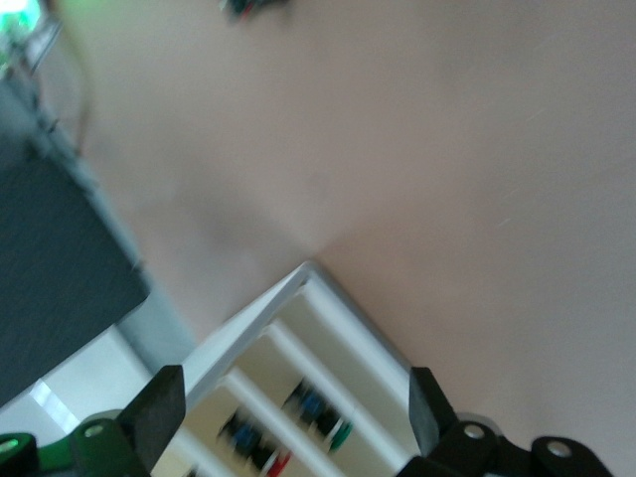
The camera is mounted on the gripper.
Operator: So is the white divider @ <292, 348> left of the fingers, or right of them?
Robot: left
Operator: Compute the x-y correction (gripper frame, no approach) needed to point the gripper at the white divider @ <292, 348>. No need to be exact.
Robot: 2 cm left / 7 cm down
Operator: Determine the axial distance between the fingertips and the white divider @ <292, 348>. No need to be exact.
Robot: approx. 24 cm
